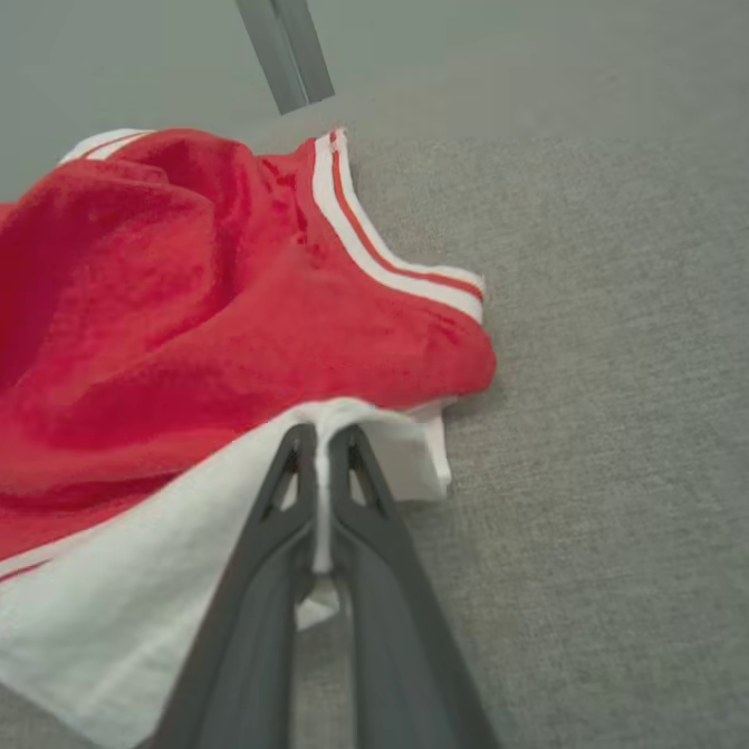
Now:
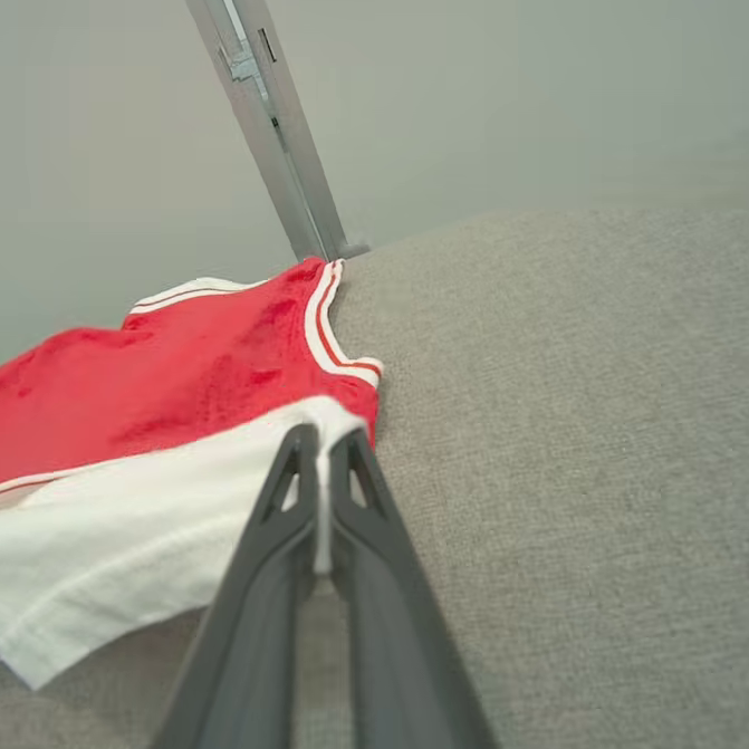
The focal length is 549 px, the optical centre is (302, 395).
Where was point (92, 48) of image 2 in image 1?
out of view
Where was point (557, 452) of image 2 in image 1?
[569, 235]
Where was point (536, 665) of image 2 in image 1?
[545, 421]
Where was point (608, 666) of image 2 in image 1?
[619, 416]
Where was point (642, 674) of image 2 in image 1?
[654, 420]
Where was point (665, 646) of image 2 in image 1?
[678, 394]
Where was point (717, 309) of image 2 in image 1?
[740, 97]
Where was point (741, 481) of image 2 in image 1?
out of view
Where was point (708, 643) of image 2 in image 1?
[722, 388]
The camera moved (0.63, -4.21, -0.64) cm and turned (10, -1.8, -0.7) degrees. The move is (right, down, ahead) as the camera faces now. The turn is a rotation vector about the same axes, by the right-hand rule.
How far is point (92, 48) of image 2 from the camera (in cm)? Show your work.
Same point in image 1: out of view, so can't triangulate
Depth by eye ≈ 56.2 cm
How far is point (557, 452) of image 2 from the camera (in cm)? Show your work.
Same point in image 1: (569, 235)
Lens distortion: small
With the camera's turn undone = (569, 235) rotated by (-10, 1.8, 0.7) degrees = (582, 336)
Disparity in y = 336 - 452 = -116 px
Pixels from centre = 336 - 395 = -59 px
Depth = (focal length * move down - pixels from centre * move ahead) / disparity = (549 * (-4.21) - (-59) * (-0.64)) / (-116) = (-2311.29 - 37.76) / (-116) = -2349.05 / (-116) = 20.3 cm
